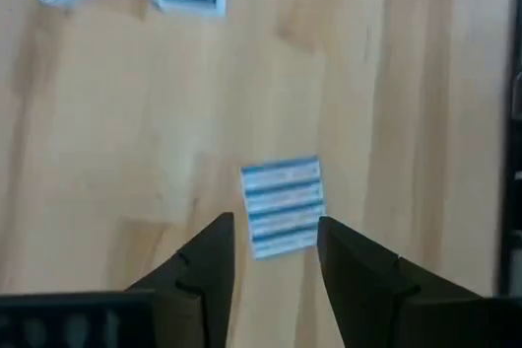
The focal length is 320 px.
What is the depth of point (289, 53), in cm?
23.4
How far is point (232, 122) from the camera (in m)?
0.220
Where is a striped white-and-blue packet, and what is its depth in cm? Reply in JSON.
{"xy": [282, 184], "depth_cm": 22.6}
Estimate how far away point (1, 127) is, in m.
0.181
